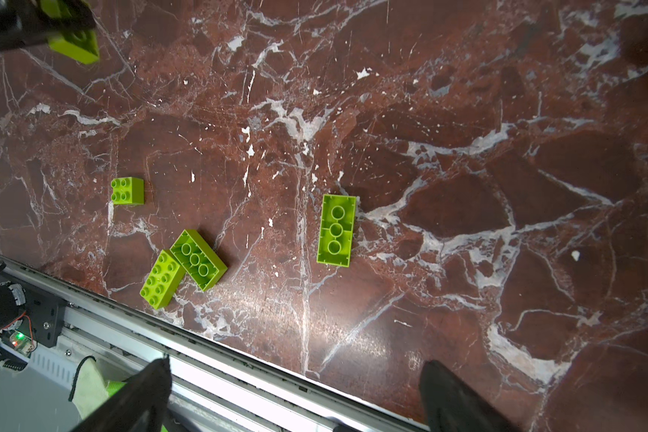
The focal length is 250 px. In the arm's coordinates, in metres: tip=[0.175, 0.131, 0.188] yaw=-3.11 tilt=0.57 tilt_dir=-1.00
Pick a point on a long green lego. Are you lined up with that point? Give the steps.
Long green lego: at (77, 45)
Spot straight below the gripper: (342, 280)
Error right in the picture ≈ -0.221 m
Error up in the picture ≈ 0.205 m
Picture right, in the arm's axes = (cos(yaw), sin(yaw)) = (cos(-3.11), sin(-3.11)) = (-1.000, -0.032)
Picture up, in the arm's axes = (-sin(yaw), cos(yaw)) = (0.032, -1.000)
Move = error right × picture right + error up × picture up = -0.221 × (-1.000, -0.032) + 0.205 × (0.032, -1.000) = (0.228, -0.198) m
Goal = tip + move = (0.175, 0.131) + (0.228, -0.198) = (0.403, -0.067) m
Length of the move = √(0.228² + (-0.198)²) = 0.302 m
Lined up (within 0.02 m)? 0.302 ≥ 0.02, so no
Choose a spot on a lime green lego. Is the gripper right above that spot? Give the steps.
Lime green lego: at (164, 277)
Spot straight below the gripper: (342, 280)
Error right in the picture ≈ -0.205 m
Error up in the picture ≈ -0.003 m
Picture right, in the arm's axes = (cos(yaw), sin(yaw)) = (cos(-3.11), sin(-3.11)) = (-1.000, -0.032)
Picture up, in the arm's axes = (-sin(yaw), cos(yaw)) = (0.032, -1.000)
Move = error right × picture right + error up × picture up = -0.205 × (-1.000, -0.032) + (-0.003) × (0.032, -1.000) = (0.205, 0.010) m
Goal = tip + move = (0.175, 0.131) + (0.205, 0.010) = (0.380, 0.141) m
Length of the move = √(0.205² + 0.010²) = 0.205 m
Lined up (within 0.02 m)? 0.205 ≥ 0.02, so no
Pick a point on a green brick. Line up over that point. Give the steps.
Green brick: at (192, 250)
Spot straight below the gripper: (342, 280)
Error right in the picture ≈ -0.169 m
Error up in the picture ≈ 0.027 m
Picture right, in the arm's axes = (cos(yaw), sin(yaw)) = (cos(-3.11), sin(-3.11)) = (-1.000, -0.032)
Picture up, in the arm's axes = (-sin(yaw), cos(yaw)) = (0.032, -1.000)
Move = error right × picture right + error up × picture up = -0.169 × (-1.000, -0.032) + 0.027 × (0.032, -1.000) = (0.170, -0.022) m
Goal = tip + move = (0.175, 0.131) + (0.170, -0.022) = (0.345, 0.109) m
Length of the move = √(0.170² + (-0.022)²) = 0.171 m
Lined up already (within 0.02 m)? 0.171 ≥ 0.02, so no
